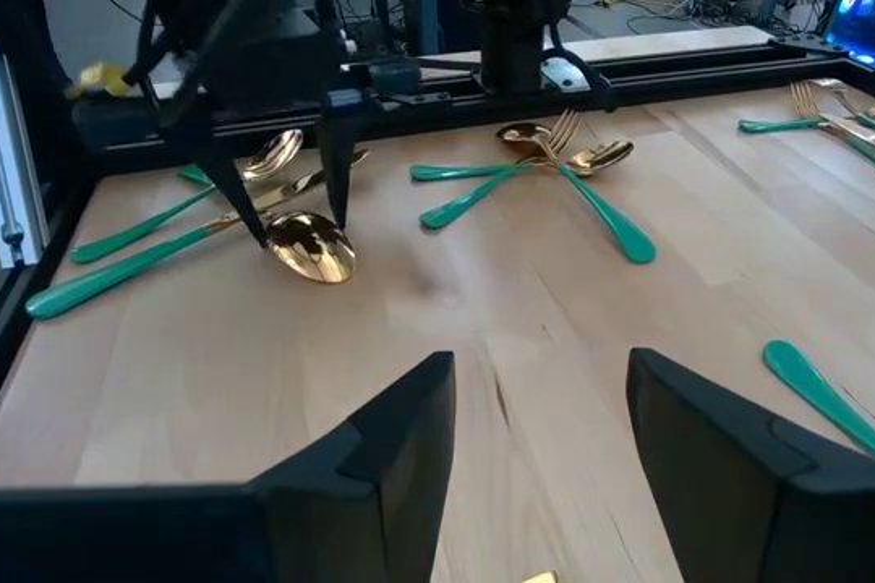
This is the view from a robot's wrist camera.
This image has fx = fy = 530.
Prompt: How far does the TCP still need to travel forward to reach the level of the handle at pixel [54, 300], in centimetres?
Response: Roughly 17 cm.

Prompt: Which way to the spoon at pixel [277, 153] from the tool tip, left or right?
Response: I'd say left.

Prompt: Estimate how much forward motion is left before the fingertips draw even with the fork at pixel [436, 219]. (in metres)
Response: Looks like 0.26 m.

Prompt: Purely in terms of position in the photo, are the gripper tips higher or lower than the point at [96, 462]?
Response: In the photo, the gripper tips appear higher than the point at [96, 462].

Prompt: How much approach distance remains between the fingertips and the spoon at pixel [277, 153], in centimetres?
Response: About 32 cm along the axis.

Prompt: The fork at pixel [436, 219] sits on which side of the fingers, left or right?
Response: That's left.

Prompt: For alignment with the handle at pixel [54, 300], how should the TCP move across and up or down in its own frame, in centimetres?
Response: It's 26 cm to the left and 5 cm down in the gripper's frame.

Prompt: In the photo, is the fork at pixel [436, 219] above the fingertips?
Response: Yes.

